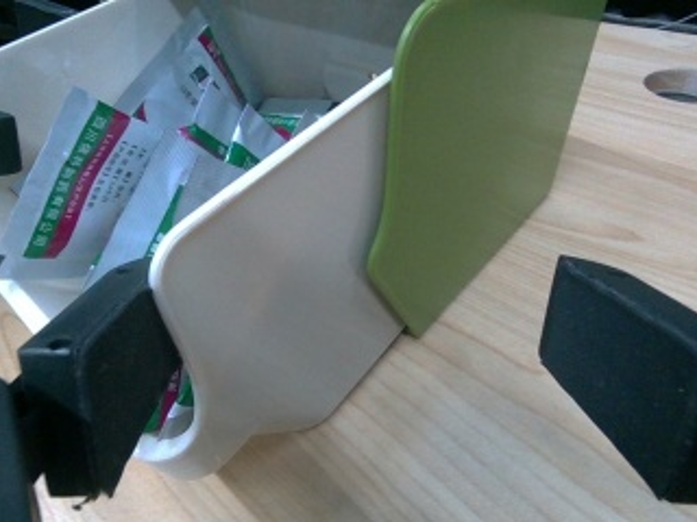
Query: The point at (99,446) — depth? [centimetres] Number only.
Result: 6.0
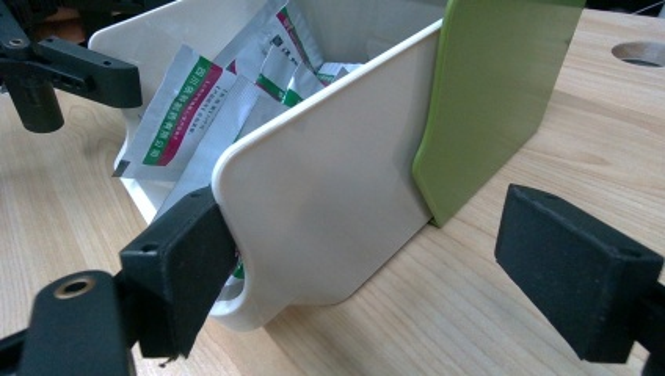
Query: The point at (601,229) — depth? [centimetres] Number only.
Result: 7.0
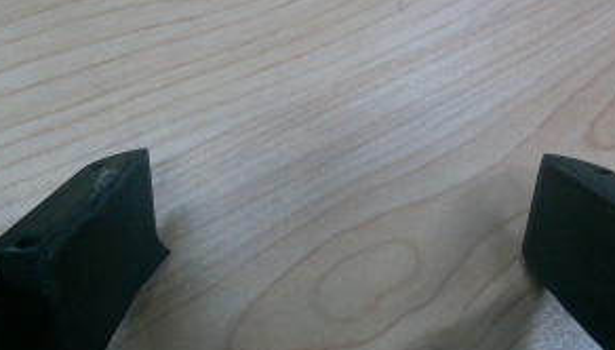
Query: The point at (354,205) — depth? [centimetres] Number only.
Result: 10.4
